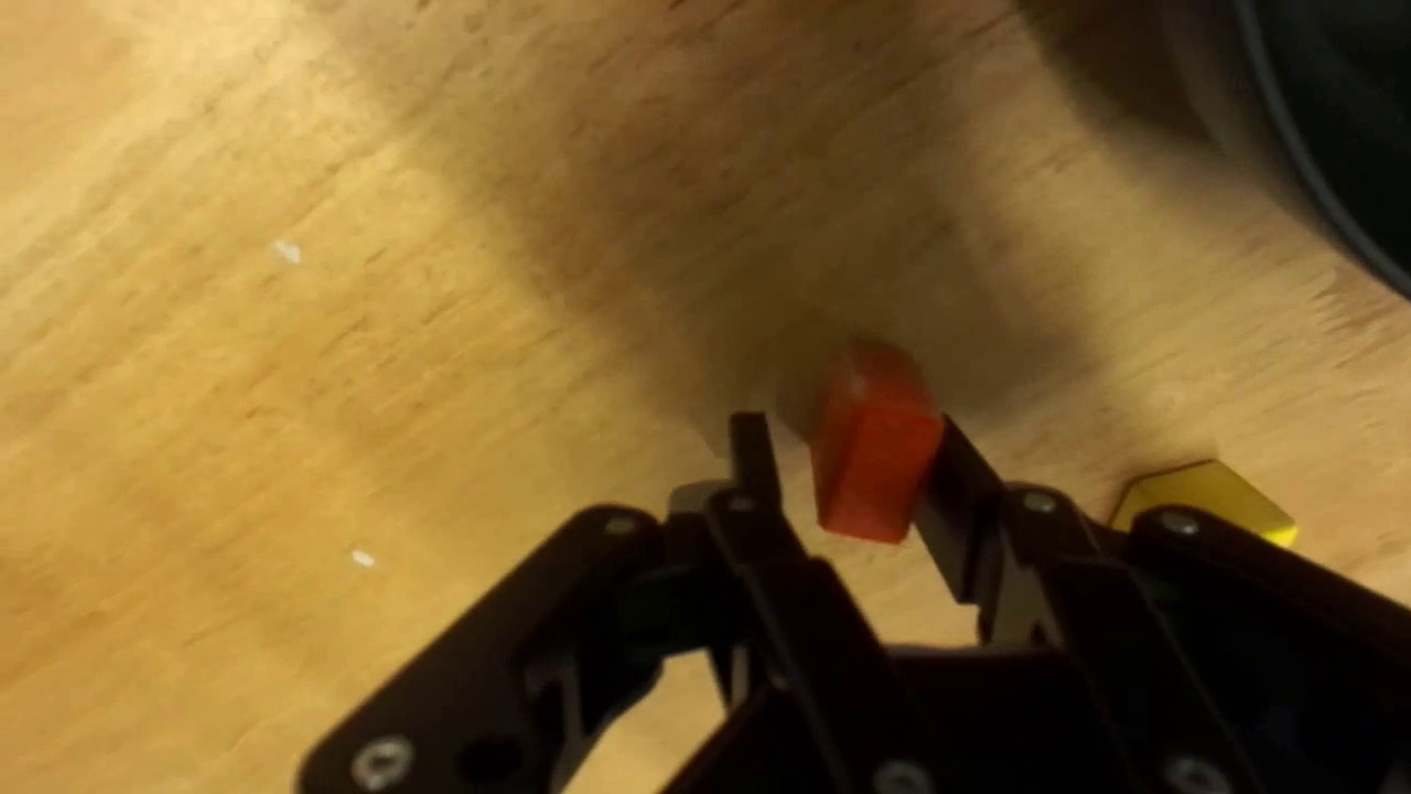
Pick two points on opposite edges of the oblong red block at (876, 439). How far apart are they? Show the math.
Actual size ≈ 4.0 cm
Opposite edges: (854, 537), (897, 349)
Size in the image = √((897 - 854)² + (537 - 349)²) = 193 px
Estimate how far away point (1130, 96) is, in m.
0.152
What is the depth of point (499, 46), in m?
0.144
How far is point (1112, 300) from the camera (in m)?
0.169
